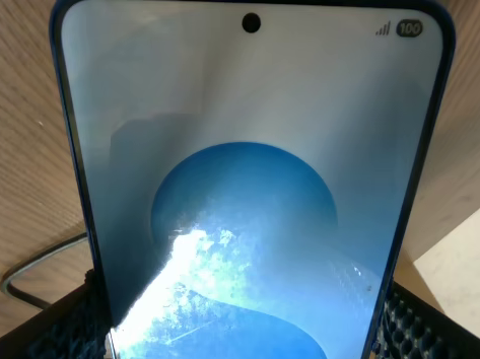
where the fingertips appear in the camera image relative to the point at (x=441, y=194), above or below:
below
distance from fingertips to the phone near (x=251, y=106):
5.6 cm
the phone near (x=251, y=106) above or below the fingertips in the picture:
above
